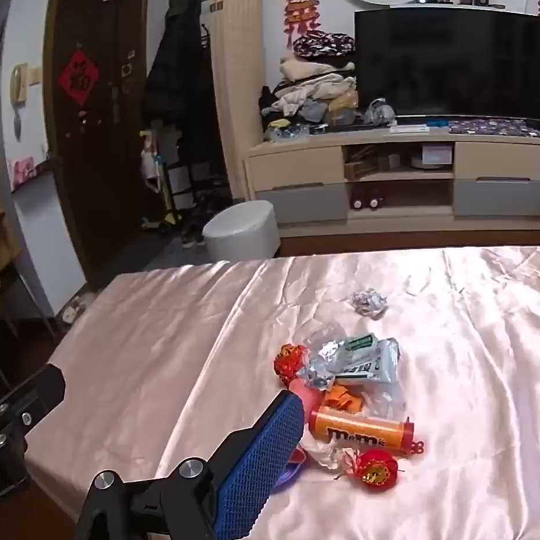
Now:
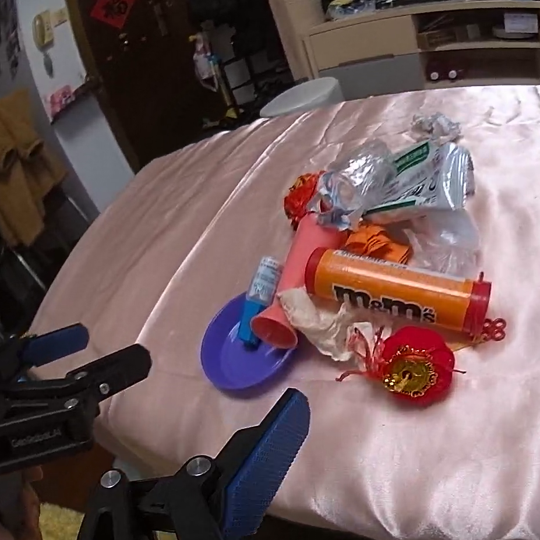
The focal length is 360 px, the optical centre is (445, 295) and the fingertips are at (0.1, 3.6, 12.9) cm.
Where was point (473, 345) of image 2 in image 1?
[406, 456]
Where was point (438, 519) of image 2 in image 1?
out of view
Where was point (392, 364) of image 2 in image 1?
[366, 468]
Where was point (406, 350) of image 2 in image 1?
[373, 461]
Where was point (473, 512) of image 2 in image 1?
out of view
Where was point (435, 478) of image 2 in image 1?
[394, 526]
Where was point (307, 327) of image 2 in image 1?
[313, 451]
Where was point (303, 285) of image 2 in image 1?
[305, 426]
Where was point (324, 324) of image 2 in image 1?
[322, 449]
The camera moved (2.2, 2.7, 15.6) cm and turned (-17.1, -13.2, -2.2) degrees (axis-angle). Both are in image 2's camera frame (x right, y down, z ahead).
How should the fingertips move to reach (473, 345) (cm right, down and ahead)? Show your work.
In image 1: (406, 456)
Lens distortion: too large to triangulate
Estimated depth ≈ 19.0 cm
Right of the camera = (x − centre x) × depth / focal length = (473 − 445) × 19.0 / 360 = 1.5 cm
Down from the camera = (y − centre y) × depth / focal length = (345 − 295) × 19.0 / 360 = 2.6 cm
From the fingertips = (right, down, depth) − fingertips = (1.5, 2.6, 19.0) − (0.1, 3.6, 12.9) = (1.4, -1.0, 6.1) cm
Would closing now pinch that exact spot? no
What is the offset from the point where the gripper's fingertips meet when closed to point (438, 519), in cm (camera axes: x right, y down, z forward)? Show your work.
In image 1: out of view, so can't triangulate
Estimated depth ≈ 13.5 cm
Right of the camera ≈ -0.3 cm
Down from the camera ≈ 9.8 cm
From the fingertips = (right, down, depth) − fingertips = (-0.3, 9.8, 13.5) − (0.1, 3.6, 12.9) = (-0.4, 6.2, 0.6) cm
Would closing now pinch that exact spot? no
